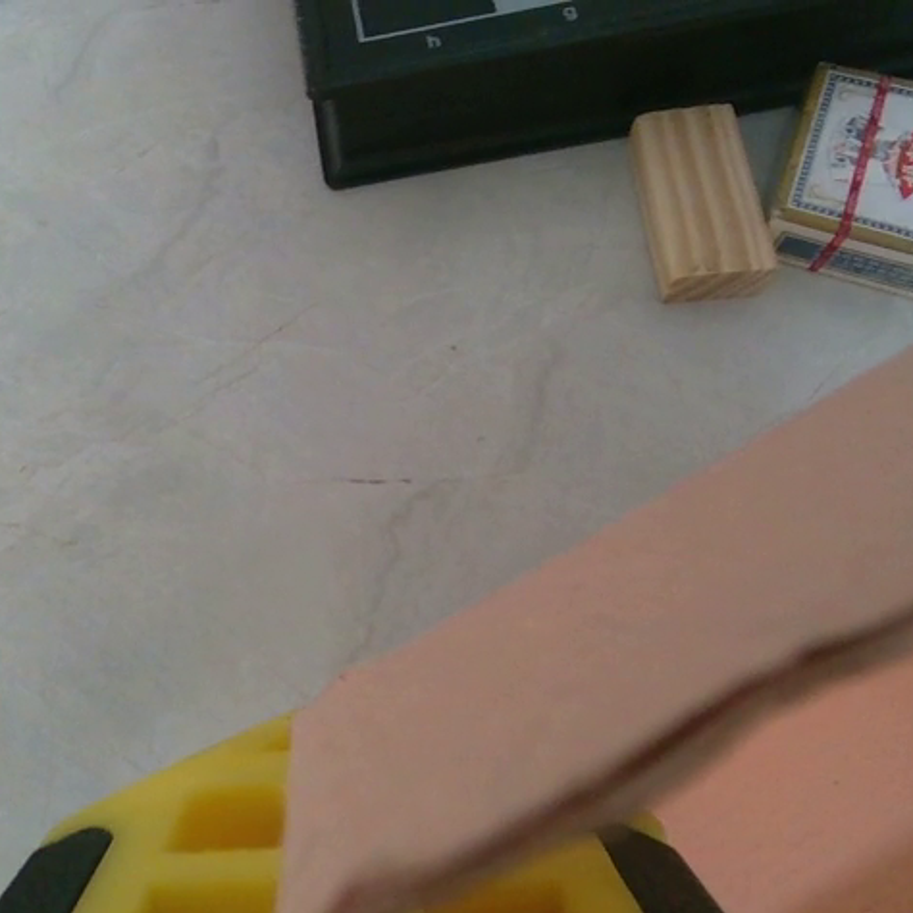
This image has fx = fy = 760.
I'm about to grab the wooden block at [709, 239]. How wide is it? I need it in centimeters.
3.2 centimeters.
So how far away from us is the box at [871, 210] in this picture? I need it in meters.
0.209 meters.
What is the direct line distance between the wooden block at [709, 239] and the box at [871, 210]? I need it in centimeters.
4.3 centimeters.
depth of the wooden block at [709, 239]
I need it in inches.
8.5 inches.
